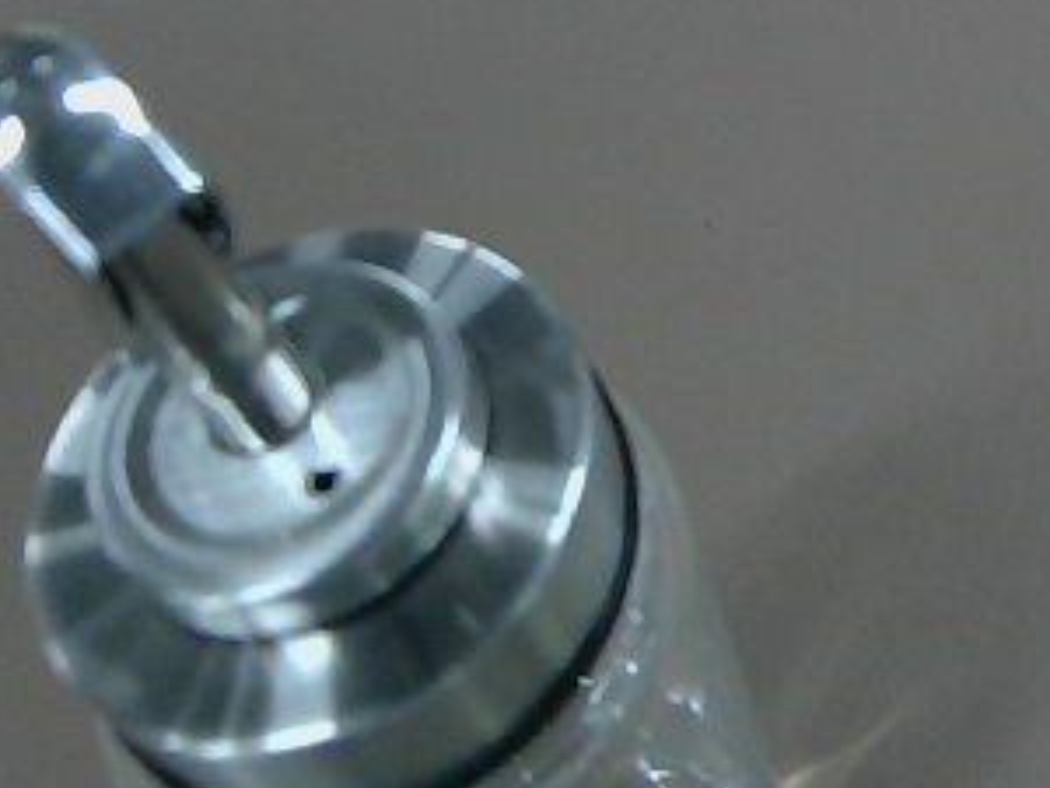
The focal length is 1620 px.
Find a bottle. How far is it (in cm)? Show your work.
Pixel: (372, 600)
Edge pixels: (48, 647), (646, 437)
Size in pixels = sqrt((646 - 48)^2 + (647 - 437)^2) = 634 px
True size ≈ 5.5 cm
Depth = focal length * true size / size in pixels = 1620 * 5.5 / 634 = 14.1 cm
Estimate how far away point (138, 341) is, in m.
0.122
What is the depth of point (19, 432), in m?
0.347
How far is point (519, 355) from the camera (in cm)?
14.5
